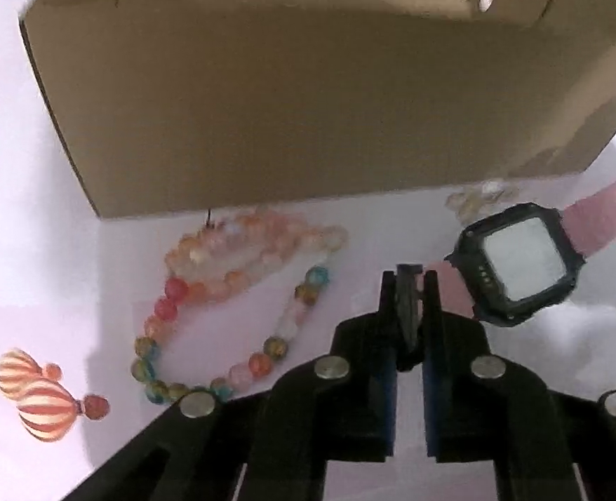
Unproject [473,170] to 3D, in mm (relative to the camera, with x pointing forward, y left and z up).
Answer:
(215, -88, 42)

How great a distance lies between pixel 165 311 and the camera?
0.18 m

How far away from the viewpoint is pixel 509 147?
0.20 metres

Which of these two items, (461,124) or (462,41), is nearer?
(462,41)

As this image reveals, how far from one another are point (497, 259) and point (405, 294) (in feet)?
0.18

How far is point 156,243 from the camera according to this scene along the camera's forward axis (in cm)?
19.9

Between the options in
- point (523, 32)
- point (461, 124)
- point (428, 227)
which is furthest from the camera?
point (428, 227)

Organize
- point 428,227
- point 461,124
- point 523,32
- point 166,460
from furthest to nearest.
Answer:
point 428,227 → point 461,124 → point 523,32 → point 166,460

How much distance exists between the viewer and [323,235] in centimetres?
20.3

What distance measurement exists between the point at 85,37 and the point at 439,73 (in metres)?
0.13

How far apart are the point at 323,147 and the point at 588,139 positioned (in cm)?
16.0

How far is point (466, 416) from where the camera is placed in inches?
2.84

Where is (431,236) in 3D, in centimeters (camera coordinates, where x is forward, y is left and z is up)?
(20.9, -6.2, 0.7)

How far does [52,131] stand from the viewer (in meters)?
0.22

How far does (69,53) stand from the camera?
117mm

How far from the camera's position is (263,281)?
0.19 m

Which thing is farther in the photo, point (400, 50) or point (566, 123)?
point (566, 123)

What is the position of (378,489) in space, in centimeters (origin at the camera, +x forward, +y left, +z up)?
(15.5, -2.2, -9.8)

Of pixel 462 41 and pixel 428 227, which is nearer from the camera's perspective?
pixel 462 41

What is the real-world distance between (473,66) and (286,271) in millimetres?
120

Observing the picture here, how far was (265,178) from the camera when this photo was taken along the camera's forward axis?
195 millimetres

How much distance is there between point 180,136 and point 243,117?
1.08 inches

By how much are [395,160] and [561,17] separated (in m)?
0.17
